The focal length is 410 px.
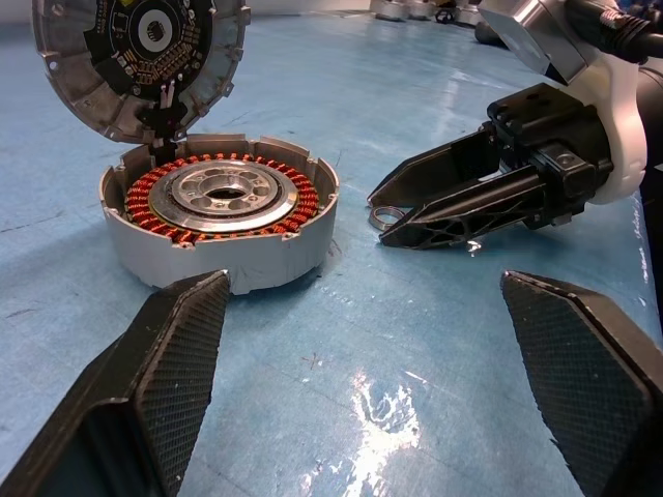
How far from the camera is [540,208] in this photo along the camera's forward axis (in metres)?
0.187

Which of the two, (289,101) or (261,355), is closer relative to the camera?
(261,355)

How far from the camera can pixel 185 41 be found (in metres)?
0.171

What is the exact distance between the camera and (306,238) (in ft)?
0.496

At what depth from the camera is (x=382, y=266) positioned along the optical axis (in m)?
0.192

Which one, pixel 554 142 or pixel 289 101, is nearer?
pixel 554 142

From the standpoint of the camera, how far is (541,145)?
178 millimetres

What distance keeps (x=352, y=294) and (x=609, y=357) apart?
4.56 inches

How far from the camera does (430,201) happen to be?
18.9 cm

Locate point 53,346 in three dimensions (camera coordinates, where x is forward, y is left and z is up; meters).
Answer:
(0.137, 0.094, -0.031)

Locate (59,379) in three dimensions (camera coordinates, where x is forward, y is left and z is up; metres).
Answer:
(0.127, 0.085, -0.040)

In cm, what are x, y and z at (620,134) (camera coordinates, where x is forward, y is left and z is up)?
(17.0, -12.1, 5.1)

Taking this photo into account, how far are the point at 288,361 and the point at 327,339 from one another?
0.059ft

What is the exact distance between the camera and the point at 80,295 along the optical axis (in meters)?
0.156

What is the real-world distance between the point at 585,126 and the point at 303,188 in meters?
0.126

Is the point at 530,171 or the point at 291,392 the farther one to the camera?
the point at 530,171

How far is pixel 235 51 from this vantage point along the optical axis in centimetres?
19.1

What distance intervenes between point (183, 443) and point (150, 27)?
0.501ft

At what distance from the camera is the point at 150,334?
0.230ft

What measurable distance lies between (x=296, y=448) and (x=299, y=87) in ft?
1.297

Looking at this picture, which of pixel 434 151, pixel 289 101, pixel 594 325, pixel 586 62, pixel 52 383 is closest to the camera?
pixel 594 325

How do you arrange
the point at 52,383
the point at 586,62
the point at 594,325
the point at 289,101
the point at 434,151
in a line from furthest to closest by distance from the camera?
1. the point at 289,101
2. the point at 434,151
3. the point at 586,62
4. the point at 52,383
5. the point at 594,325

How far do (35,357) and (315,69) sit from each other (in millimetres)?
467
